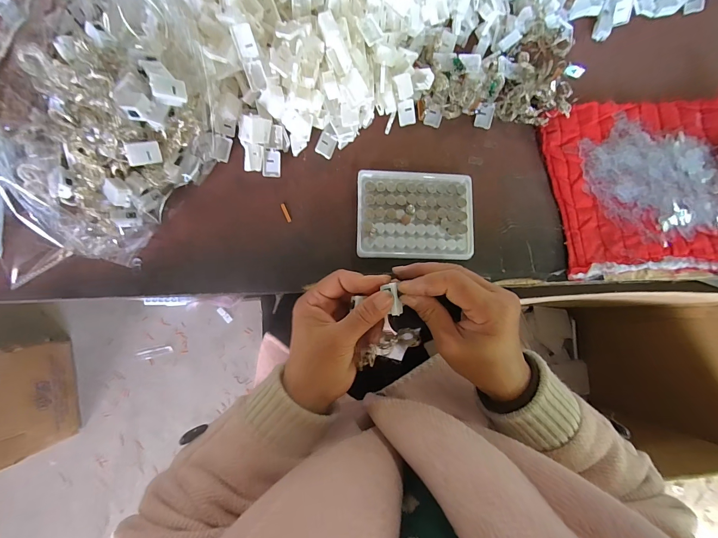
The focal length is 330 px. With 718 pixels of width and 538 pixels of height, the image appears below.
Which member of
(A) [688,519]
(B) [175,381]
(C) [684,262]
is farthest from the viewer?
(B) [175,381]

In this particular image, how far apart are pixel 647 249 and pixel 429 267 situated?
0.319 metres

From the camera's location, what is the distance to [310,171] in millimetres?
378

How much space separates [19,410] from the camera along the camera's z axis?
80.6cm

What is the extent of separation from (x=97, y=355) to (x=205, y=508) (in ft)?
3.209

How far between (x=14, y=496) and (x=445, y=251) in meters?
1.381

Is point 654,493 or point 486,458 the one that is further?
point 654,493

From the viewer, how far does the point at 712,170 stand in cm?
41.6

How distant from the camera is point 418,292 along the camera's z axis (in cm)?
26.2

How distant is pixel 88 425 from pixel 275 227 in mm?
1055

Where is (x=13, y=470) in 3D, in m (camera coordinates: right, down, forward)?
(-0.952, 0.556, 0.912)

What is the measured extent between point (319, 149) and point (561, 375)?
1040 millimetres

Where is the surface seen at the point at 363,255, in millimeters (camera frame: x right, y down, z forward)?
(5, -15, 364)

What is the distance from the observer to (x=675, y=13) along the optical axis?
0.458 metres

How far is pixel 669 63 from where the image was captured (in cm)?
44.9

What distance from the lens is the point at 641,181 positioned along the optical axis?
404 mm

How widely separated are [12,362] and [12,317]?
331 millimetres

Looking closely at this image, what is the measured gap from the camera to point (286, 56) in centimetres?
32.9

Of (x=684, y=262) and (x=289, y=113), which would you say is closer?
(x=289, y=113)

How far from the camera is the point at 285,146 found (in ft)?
1.224

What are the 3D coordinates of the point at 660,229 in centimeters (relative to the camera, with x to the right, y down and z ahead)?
(36.4, -4.8, 40.0)

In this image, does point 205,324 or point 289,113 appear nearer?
point 289,113

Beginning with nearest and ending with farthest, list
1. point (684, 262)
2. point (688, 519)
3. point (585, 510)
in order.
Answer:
point (585, 510) < point (688, 519) < point (684, 262)
